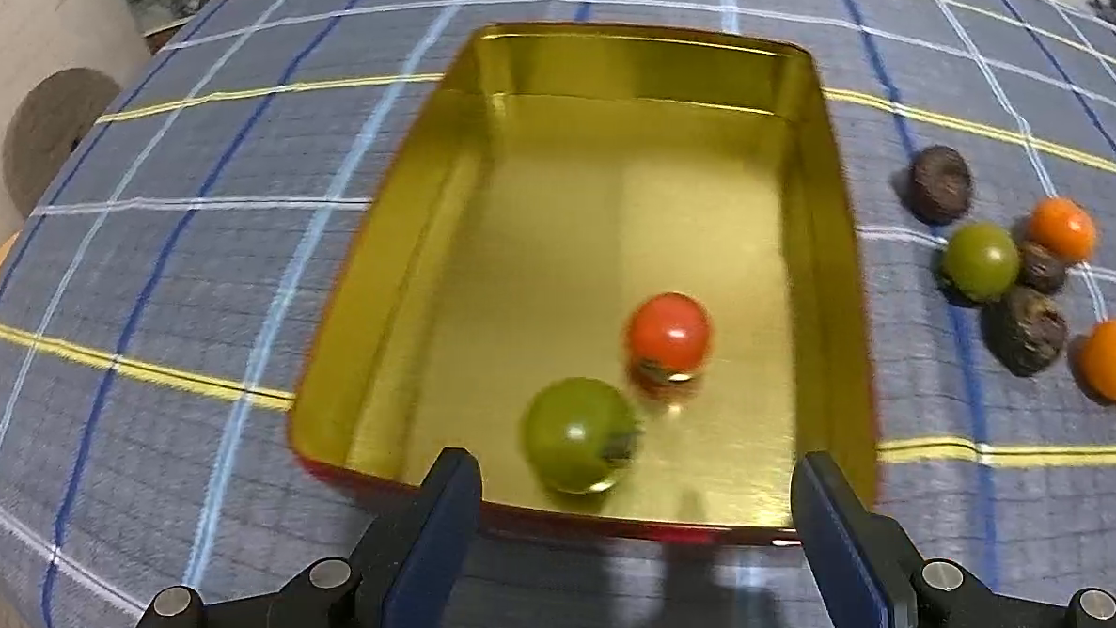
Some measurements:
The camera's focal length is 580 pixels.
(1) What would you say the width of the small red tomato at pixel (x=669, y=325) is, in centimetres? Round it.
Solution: 3 cm
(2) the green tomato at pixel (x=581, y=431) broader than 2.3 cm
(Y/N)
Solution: Y
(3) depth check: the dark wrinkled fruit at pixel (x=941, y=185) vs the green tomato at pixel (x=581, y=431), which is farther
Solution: the dark wrinkled fruit
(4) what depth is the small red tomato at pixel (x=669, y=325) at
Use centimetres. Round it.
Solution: 20 cm
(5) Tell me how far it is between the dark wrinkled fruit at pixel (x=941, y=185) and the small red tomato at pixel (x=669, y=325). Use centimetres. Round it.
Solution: 16 cm
